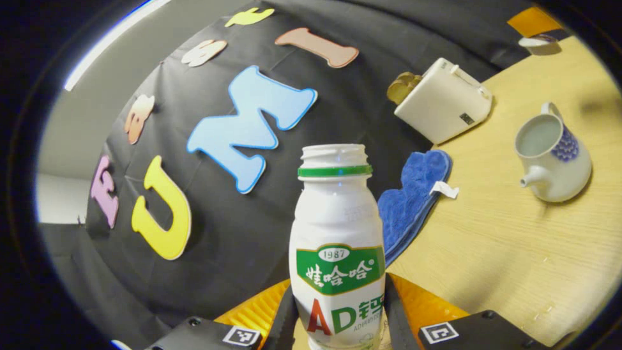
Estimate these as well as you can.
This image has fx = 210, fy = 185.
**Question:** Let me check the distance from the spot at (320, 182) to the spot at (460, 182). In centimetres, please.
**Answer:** 37.1 centimetres

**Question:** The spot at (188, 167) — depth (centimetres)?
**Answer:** 60.6 centimetres

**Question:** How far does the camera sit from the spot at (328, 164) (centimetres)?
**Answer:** 9.9 centimetres

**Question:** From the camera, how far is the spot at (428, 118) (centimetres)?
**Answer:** 44.7 centimetres

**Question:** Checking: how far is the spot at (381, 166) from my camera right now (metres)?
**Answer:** 0.555 metres

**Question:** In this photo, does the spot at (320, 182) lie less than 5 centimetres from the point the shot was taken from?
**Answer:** nope

